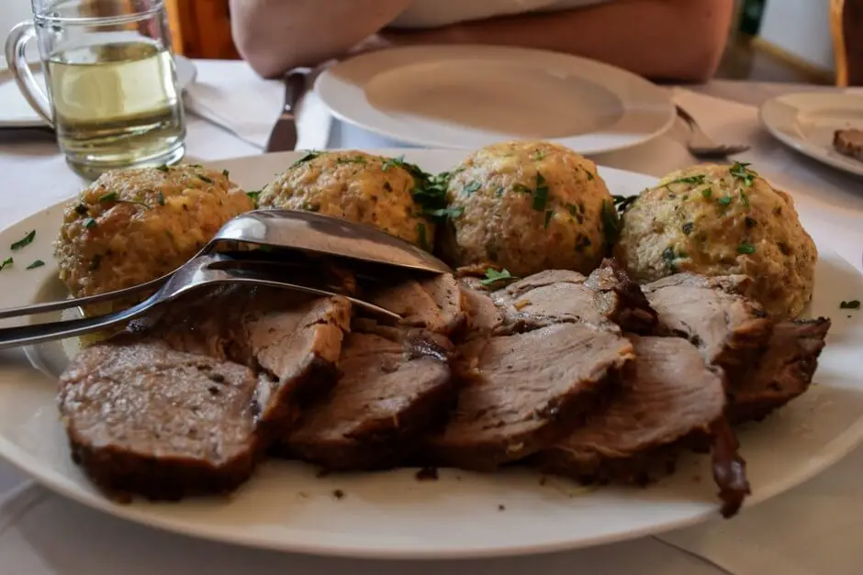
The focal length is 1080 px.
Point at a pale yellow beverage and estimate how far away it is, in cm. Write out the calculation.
Position in the image: (116, 105)
Opposite edges: (49, 59), (183, 151)
Apparent size = √((183 - 49)² + (151 - 59)²) = 163 px
True size ≈ 9.5 cm
Distance = focal length × true size / apparent size = 1080 × 9.5 / 163 = 62.9 cm
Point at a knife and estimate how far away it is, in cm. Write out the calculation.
Position in the image: (287, 115)
Opposite edges: (278, 150), (299, 70)
Apparent size = √((299 - 278)² + (150 - 70)²) = 83 px
True size ≈ 5.4 cm
Distance = focal length × true size / apparent size = 1080 × 5.4 / 83 = 70.3 cm
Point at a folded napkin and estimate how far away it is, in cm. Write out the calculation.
Position in the image: (253, 104)
Opposite edges: (193, 83), (329, 129)
Apparent size = √((329 - 193)² + (129 - 83)²) = 144 px
True size ≈ 10.0 cm
Distance = focal length × true size / apparent size = 1080 × 10.0 / 144 = 75.0 cm
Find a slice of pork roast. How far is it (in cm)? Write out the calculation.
Position in the image: (655, 423)
Opposite edges: (539, 465), (724, 399)
Apparent size = √((724 - 539)² + (465 - 399)²) = 196 px
True size ≈ 7.9 cm
Distance = focal length × true size / apparent size = 1080 × 7.9 / 196 = 43.5 cm
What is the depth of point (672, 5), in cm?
85.3
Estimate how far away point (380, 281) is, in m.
0.497
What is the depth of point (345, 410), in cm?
44.3
